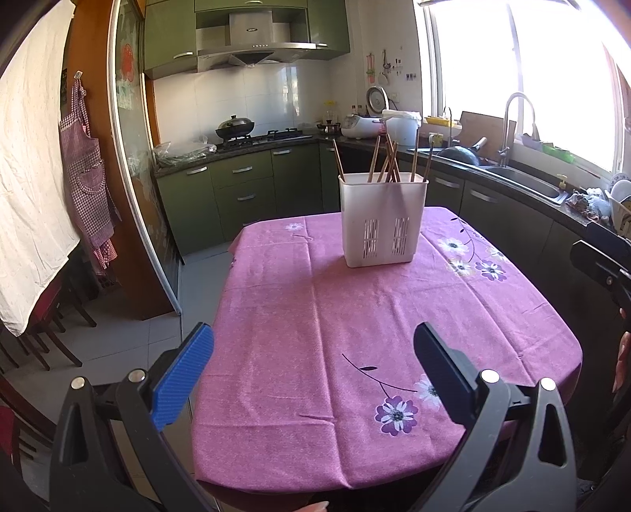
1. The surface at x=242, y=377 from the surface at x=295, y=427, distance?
around 92mm
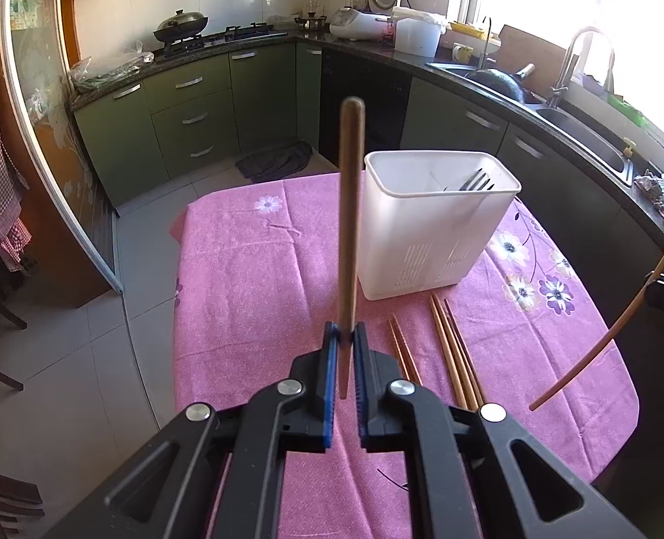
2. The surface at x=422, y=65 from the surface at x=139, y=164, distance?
around 1486mm
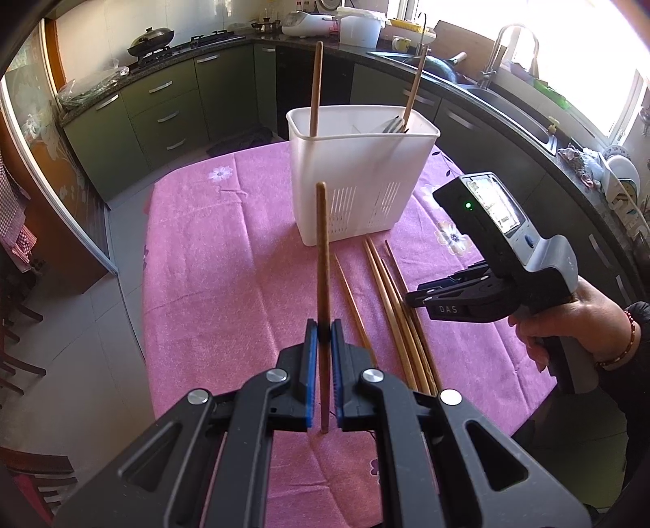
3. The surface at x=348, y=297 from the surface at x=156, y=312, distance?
around 233mm
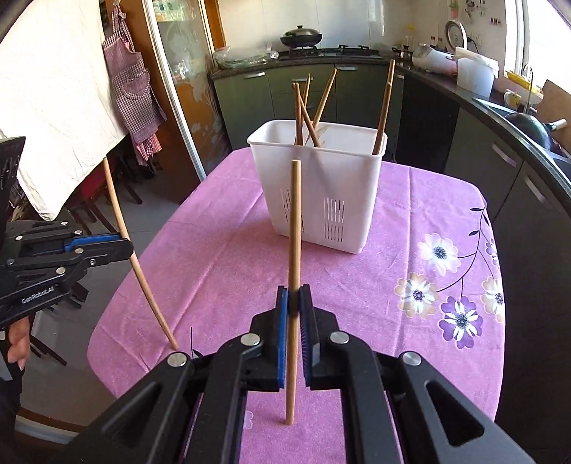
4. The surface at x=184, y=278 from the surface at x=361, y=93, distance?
around 1691mm
